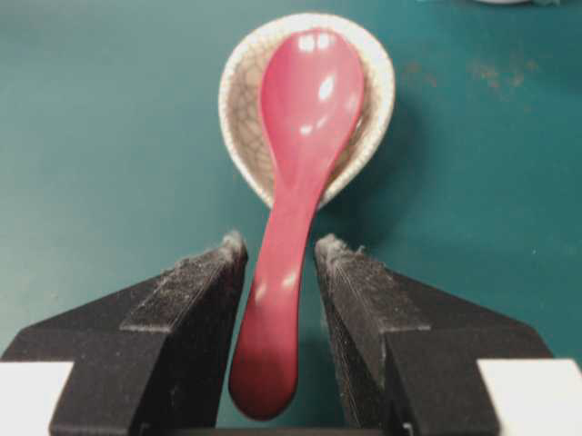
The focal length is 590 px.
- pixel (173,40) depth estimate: 278 mm
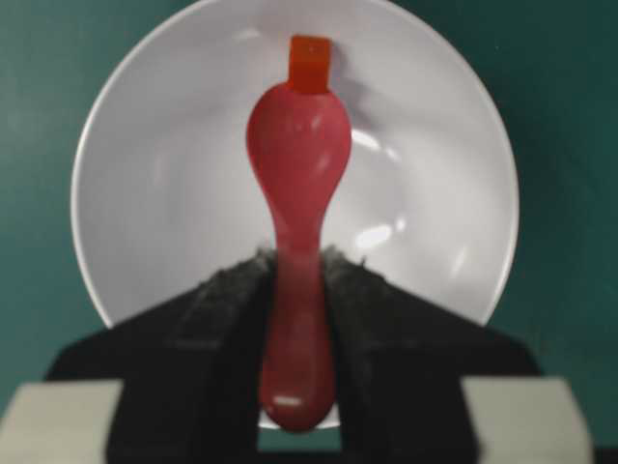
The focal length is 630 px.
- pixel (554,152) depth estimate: 286 mm
